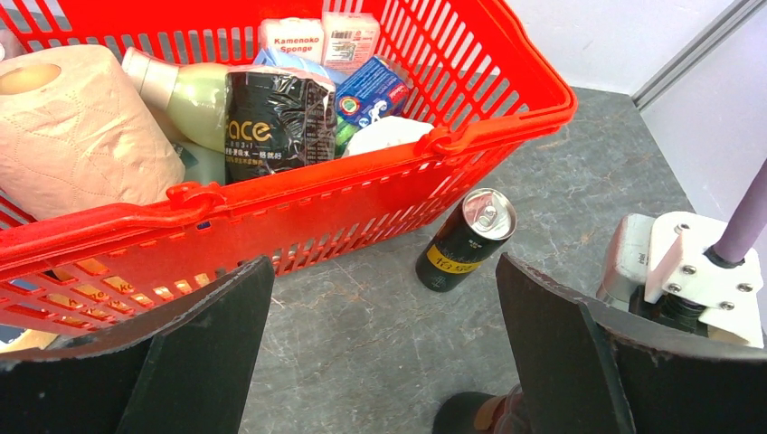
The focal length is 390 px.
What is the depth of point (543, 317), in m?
0.107
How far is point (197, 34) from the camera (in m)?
0.440
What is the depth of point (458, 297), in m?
0.472
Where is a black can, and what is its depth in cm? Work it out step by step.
Pixel: (478, 228)
Edge pixels: (445, 221), (483, 259)
Size in pixels = sqrt((483 - 445)^2 + (259 - 221)^2) = 54 px
Physical size: about 5.2 cm
Depth = focal length * physical size / size in pixels = 390 * 5.2 / 54 = 37.6 cm
